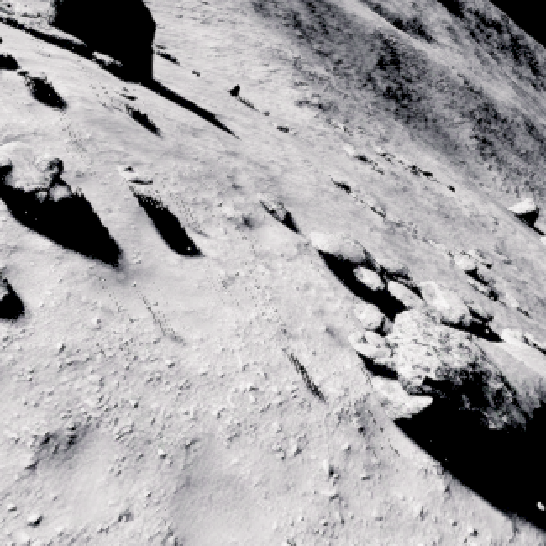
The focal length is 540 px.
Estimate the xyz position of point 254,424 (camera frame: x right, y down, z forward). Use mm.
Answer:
(-232, 1500, 5578)

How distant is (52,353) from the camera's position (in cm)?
493

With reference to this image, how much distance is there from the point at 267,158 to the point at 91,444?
11.5 metres

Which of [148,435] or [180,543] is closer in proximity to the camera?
[180,543]

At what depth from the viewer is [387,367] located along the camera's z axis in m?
6.74

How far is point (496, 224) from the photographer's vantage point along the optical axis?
1378 inches

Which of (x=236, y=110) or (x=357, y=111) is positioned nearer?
(x=236, y=110)

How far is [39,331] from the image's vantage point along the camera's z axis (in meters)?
5.03

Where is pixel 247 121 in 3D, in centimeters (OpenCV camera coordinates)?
(-100, -552, 1927)

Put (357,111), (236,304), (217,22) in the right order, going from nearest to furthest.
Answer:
(236,304)
(217,22)
(357,111)

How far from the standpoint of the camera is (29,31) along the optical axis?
537 inches

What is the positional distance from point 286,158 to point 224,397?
1245cm

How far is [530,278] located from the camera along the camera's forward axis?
2620 centimetres

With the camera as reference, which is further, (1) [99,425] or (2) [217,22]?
(2) [217,22]

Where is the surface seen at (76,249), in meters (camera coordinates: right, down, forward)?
(-2.38, -0.29, 6.16)

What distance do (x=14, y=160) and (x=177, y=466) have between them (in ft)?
13.5

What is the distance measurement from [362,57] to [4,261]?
240 feet

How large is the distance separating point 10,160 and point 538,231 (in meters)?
60.4

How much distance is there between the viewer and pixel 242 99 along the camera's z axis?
25277 mm

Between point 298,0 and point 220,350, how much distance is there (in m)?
72.4

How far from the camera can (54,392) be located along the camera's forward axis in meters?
4.70

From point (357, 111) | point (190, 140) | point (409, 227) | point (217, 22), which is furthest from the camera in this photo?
point (357, 111)

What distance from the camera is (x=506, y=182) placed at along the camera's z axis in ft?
257
